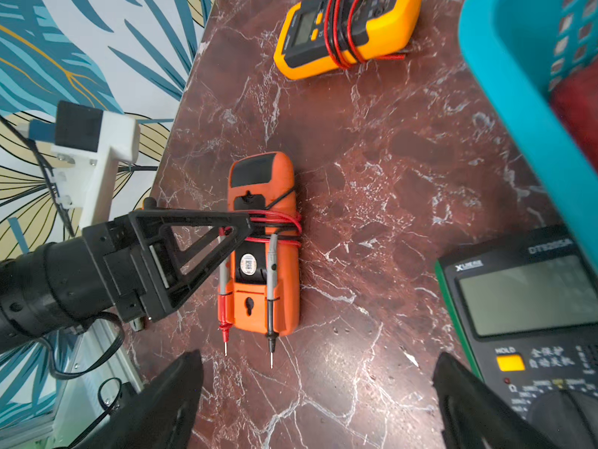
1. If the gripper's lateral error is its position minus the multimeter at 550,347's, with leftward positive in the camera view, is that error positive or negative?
positive
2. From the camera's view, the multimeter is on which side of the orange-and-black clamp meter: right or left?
right
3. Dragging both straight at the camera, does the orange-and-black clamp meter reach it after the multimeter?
yes
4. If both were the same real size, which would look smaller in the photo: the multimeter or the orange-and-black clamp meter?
the orange-and-black clamp meter
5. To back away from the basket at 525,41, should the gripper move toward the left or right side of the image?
left
